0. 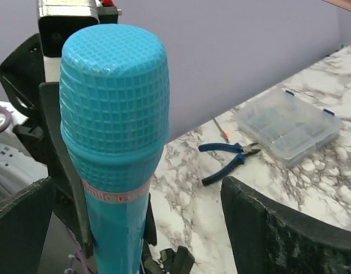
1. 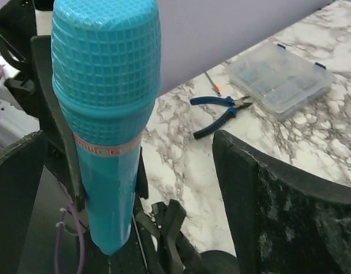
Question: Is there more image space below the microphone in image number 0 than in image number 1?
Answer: No

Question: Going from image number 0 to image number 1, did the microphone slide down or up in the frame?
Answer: Up

